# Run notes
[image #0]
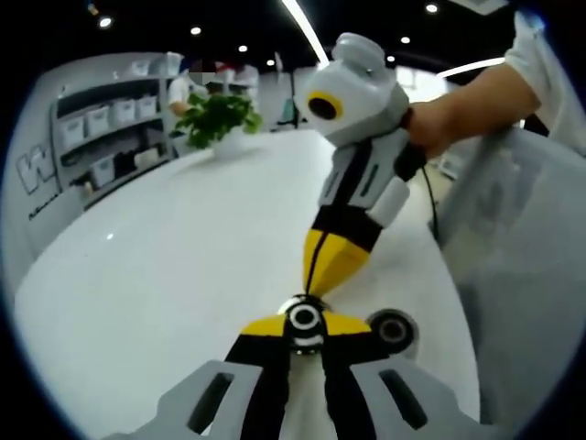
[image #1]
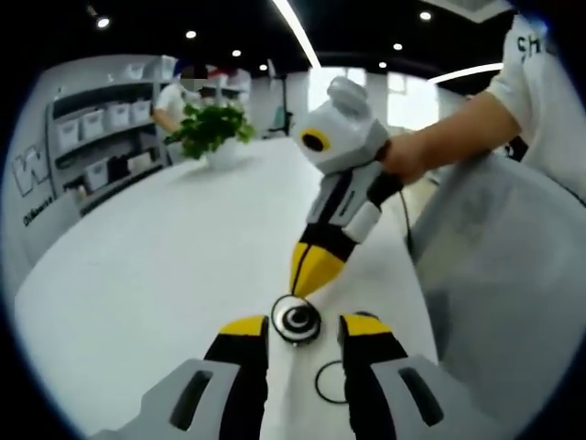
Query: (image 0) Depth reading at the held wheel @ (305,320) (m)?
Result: Around 0.123m.
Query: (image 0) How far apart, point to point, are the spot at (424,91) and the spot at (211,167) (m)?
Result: I'd say 5.459m.
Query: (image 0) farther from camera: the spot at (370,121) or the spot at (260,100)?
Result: The spot at (260,100) is deeper.
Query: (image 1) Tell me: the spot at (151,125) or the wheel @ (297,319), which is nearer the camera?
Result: Pretty sure it's the wheel @ (297,319).
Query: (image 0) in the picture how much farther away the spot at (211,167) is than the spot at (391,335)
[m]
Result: About 0.524m further away.
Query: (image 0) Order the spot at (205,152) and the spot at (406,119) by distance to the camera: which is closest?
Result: The spot at (406,119), I think.
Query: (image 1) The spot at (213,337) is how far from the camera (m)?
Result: It's 0.159m away.
